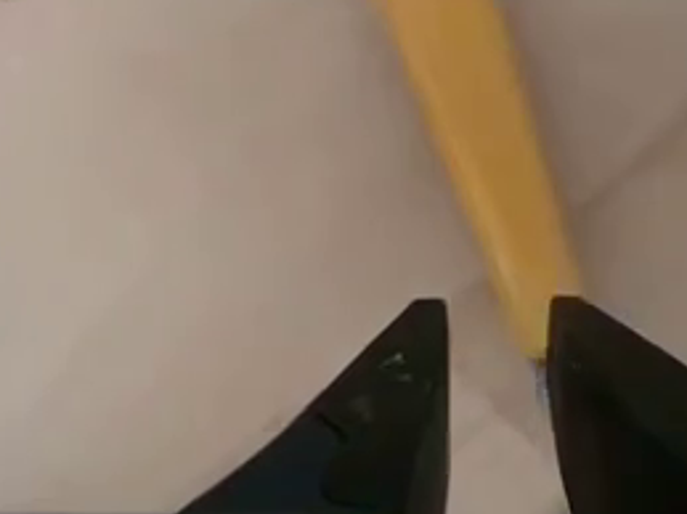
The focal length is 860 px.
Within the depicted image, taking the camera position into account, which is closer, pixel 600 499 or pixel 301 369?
pixel 600 499

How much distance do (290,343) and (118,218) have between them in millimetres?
37

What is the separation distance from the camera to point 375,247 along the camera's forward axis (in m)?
0.150

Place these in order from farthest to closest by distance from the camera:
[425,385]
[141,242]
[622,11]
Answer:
1. [141,242]
2. [622,11]
3. [425,385]

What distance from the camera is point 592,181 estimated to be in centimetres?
14.3

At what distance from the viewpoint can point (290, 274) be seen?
0.154 meters

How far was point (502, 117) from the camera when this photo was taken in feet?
0.452

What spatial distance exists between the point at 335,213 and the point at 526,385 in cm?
4.7

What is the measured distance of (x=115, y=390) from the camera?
16.4 cm

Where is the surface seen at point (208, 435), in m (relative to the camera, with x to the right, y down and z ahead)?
(-0.025, 0.033, 0.165)

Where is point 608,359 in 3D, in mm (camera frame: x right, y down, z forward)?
(26, 10, 83)

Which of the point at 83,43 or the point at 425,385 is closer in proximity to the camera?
the point at 425,385

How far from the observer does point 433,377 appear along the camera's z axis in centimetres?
8.3

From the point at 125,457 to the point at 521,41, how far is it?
10.5 cm

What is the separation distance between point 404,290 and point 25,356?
0.232 ft

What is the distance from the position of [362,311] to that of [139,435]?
0.161 feet

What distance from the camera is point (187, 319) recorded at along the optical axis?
0.158m

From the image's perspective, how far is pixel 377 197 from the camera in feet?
0.484

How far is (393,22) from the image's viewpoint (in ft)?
0.446

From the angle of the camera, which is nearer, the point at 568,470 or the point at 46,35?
the point at 568,470

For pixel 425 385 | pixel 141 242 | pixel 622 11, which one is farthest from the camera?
pixel 141 242

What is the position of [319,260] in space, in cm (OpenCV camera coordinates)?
(-0.4, 0.1, 15.2)
